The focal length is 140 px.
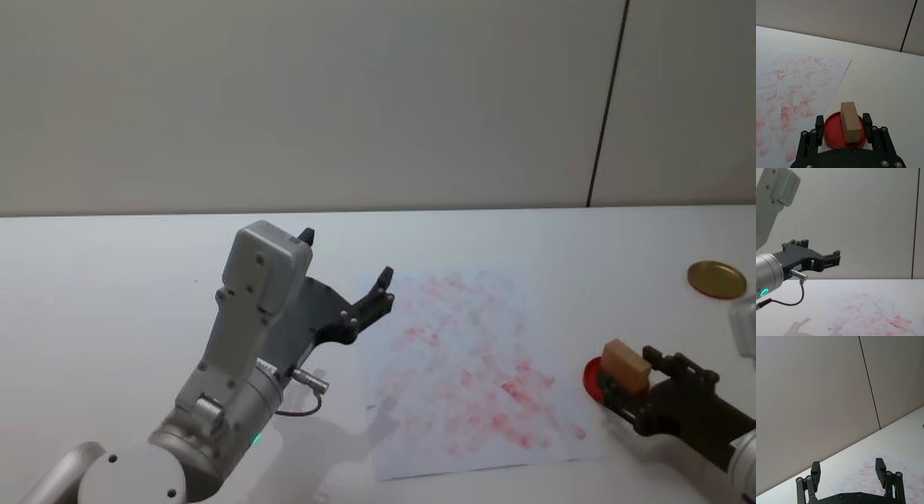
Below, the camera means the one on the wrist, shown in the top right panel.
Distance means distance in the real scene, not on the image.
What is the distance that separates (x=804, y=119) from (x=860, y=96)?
0.357 ft

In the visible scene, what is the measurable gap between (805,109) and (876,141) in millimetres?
135

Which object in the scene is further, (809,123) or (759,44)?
(759,44)

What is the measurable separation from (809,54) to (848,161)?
1.093 feet

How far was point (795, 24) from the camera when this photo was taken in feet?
1.75

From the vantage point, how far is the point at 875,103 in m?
0.25

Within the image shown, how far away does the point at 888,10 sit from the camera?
402 millimetres

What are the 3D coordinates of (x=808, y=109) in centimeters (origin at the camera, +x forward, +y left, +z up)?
(23.0, 5.2, -4.3)

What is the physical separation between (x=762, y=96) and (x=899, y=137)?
0.24 m

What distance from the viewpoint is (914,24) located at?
39.7 centimetres

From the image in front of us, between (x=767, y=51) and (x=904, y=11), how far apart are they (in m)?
0.41

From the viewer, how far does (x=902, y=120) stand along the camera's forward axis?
0.719ft

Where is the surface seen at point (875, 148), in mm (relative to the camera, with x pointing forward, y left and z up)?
(123, -32, -59)

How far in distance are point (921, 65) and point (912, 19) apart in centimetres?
14.0

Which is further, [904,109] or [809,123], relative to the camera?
[904,109]

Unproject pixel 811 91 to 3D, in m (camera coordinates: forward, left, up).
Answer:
(0.266, 0.054, -0.015)

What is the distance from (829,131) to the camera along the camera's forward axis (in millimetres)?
192

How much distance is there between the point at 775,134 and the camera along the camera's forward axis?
0.19 meters

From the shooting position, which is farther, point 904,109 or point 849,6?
point 849,6

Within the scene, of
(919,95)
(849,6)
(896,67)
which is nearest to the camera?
(919,95)

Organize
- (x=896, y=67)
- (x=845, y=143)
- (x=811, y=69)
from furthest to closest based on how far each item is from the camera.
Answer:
1. (x=896, y=67)
2. (x=811, y=69)
3. (x=845, y=143)

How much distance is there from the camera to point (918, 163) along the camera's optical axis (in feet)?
0.55

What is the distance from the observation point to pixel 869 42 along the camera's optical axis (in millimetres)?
470
